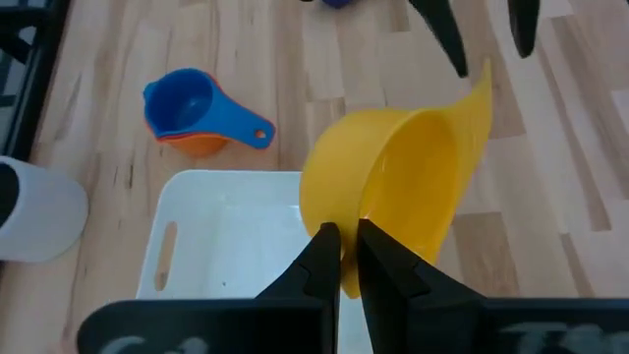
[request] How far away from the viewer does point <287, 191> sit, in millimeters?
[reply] Looks like 282 millimeters.
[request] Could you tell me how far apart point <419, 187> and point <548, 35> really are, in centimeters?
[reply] It's about 35.2 centimeters.
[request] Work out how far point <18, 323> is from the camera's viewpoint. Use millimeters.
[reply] 326 millimeters from the camera.
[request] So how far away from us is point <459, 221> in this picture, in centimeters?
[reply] I'd estimate 30.2 centimeters.
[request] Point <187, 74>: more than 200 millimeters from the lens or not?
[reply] yes
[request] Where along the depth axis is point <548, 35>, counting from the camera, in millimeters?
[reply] Estimated at 362 millimeters.
